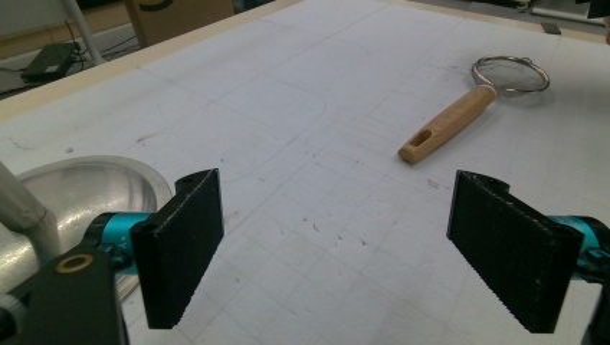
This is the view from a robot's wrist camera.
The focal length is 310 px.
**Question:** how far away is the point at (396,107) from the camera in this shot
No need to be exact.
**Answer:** 30cm.

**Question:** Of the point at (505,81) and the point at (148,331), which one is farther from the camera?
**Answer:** The point at (505,81).

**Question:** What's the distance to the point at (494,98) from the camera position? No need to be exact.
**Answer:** 28cm.

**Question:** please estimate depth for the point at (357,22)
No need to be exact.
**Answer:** 47cm.

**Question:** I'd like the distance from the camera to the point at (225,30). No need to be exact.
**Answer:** 45cm.

